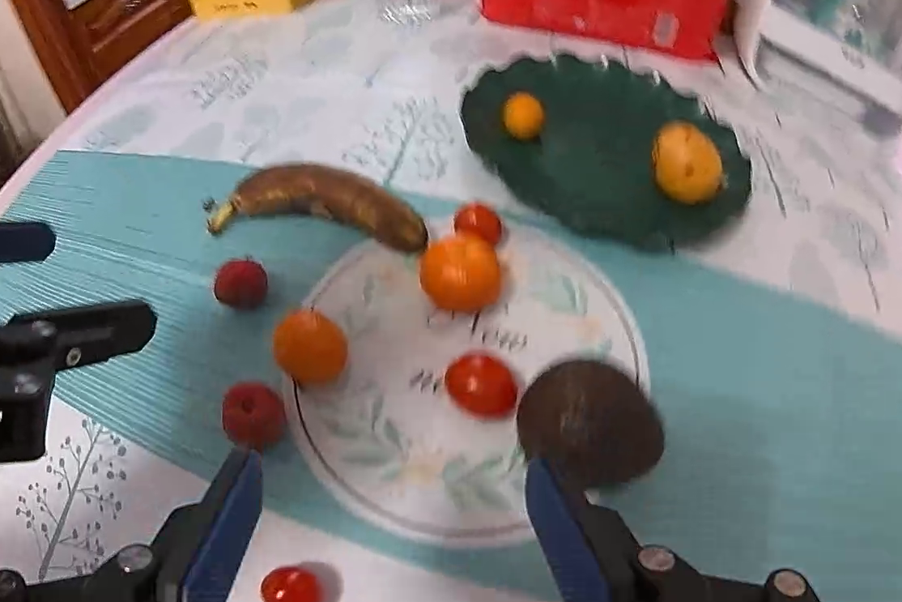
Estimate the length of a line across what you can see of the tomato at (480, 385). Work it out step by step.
Physical span ~ 3.1 cm
Edge pixels: (473, 416), (489, 355)
Span in pixels = sqrt((489 - 473)**2 + (416 - 355)**2) = 63 px
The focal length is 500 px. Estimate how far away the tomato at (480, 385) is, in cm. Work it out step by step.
Depth = focal length * physical span / span in pixels = 500 * 3.1 / 63 = 24.6 cm
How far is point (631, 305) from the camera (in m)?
0.277
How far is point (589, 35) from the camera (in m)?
0.465
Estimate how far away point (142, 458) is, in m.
0.249
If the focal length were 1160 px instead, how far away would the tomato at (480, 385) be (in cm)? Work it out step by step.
Depth = focal length * physical span / span in pixels = 1160 * 3.1 / 63 = 57.1 cm
